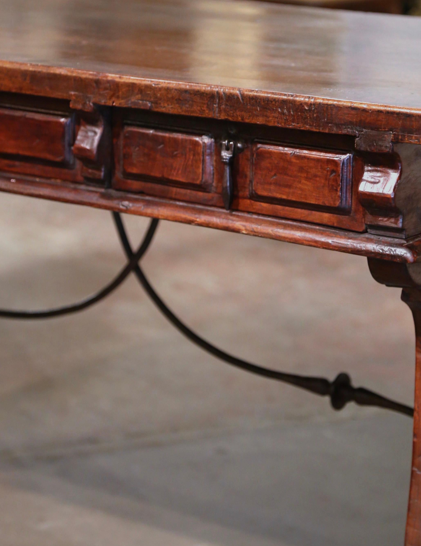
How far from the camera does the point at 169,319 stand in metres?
1.88

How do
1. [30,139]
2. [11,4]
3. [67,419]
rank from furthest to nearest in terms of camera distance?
[67,419] > [11,4] > [30,139]

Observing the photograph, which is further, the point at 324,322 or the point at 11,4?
the point at 324,322

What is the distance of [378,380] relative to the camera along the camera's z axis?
2396mm

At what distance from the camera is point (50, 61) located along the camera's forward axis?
3.95 feet

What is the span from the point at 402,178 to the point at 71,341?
5.54 feet

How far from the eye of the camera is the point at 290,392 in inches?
92.0

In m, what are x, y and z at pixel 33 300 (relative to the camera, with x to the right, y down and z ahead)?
(-0.53, 0.08, 2.84)

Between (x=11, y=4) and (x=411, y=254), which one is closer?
(x=411, y=254)

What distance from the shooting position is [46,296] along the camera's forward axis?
2868 millimetres

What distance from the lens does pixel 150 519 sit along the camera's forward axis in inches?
70.4

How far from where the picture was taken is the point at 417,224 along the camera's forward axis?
1.07m

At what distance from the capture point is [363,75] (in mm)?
1165

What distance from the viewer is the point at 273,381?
2394 mm

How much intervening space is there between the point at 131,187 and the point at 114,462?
93cm

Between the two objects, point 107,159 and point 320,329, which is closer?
point 107,159

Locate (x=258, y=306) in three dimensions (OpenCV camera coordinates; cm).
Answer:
(14, 10, 285)

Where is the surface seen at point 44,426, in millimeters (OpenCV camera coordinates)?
(-375, 346, 2134)

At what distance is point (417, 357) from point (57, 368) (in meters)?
1.38

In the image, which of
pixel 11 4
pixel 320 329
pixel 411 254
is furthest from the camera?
pixel 320 329

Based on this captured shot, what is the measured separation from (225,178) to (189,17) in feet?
2.07

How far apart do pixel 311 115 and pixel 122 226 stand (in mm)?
905

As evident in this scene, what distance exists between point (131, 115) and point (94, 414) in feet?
3.78
